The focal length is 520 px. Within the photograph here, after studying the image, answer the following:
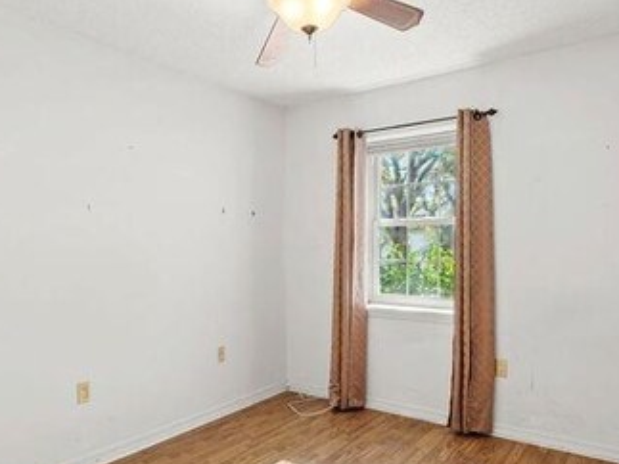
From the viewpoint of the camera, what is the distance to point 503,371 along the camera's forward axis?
341 centimetres

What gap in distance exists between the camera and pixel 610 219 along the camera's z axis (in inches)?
123

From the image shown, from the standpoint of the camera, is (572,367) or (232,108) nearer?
(572,367)

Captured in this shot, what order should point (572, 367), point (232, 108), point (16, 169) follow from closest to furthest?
point (16, 169) < point (572, 367) < point (232, 108)

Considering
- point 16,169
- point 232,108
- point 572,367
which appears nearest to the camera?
point 16,169

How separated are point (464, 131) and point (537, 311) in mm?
1241

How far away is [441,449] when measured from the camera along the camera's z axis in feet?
10.4

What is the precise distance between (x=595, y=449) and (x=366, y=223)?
2.08 metres

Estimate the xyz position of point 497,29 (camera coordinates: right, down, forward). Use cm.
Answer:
(102, -111, 297)

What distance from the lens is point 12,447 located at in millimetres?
2484

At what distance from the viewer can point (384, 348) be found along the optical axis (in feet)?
12.9

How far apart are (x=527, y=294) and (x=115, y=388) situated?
2617 millimetres

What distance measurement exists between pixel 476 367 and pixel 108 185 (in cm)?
259

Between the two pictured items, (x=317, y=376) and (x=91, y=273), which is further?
(x=317, y=376)

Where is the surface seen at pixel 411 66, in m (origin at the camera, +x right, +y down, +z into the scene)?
(0.66, -1.09, 3.52)

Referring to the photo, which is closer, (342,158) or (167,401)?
(167,401)

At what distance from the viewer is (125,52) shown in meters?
3.13

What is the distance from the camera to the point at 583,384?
3.15 meters

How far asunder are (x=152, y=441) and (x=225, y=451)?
0.49 meters

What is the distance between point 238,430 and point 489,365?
172 centimetres

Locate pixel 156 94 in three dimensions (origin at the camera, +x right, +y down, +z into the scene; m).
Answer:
(-1.00, -0.88, 3.32)

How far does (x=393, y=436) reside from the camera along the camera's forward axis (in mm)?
3395

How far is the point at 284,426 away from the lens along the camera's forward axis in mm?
3523
